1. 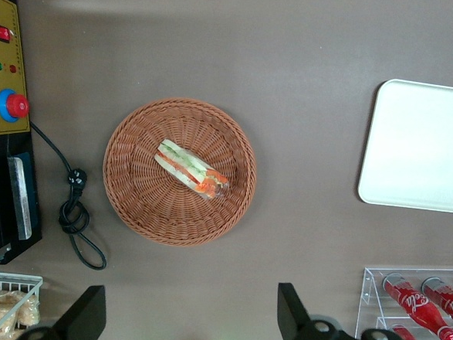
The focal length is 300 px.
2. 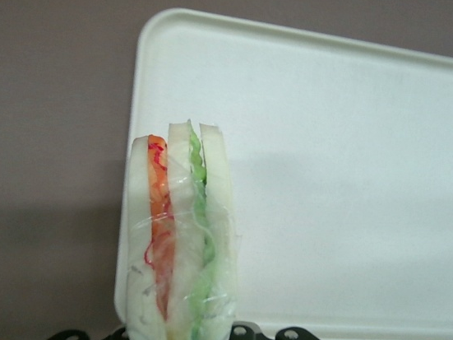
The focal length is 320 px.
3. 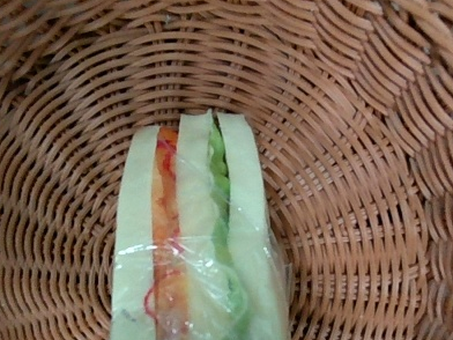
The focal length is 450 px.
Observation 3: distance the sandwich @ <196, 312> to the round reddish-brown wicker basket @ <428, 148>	11 centimeters
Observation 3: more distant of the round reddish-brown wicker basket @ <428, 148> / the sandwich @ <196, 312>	the round reddish-brown wicker basket
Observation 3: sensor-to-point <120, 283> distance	13 centimeters
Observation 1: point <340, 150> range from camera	62 centimeters
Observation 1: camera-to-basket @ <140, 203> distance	60 centimeters
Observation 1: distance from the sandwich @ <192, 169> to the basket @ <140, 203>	14 centimeters
